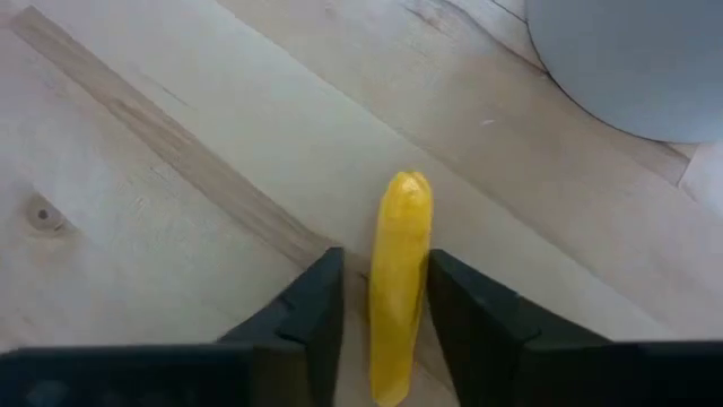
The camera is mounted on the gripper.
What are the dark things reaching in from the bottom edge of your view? They are the two fingers of my gripper.
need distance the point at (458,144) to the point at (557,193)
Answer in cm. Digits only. 3.5
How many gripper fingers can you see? I can see two gripper fingers.
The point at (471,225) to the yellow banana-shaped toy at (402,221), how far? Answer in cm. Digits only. 2.7
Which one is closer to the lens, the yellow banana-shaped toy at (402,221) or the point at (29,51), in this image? yellow banana-shaped toy at (402,221)
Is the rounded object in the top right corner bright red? No, it's grey.
